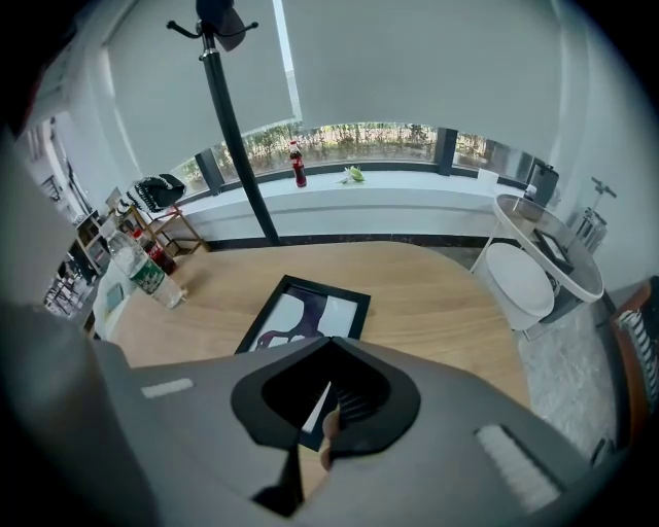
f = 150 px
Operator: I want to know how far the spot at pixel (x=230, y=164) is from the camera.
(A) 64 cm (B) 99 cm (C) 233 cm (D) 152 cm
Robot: B
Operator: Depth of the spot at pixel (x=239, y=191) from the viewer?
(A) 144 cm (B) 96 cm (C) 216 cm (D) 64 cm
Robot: B
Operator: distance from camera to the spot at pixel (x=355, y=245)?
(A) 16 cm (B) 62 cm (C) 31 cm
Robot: C
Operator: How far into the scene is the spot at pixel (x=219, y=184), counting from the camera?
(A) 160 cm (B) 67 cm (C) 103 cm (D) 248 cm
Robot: C
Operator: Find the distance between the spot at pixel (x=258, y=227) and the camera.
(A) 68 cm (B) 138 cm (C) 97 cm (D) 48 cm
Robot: C
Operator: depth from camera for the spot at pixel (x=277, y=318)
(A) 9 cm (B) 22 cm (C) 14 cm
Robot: B
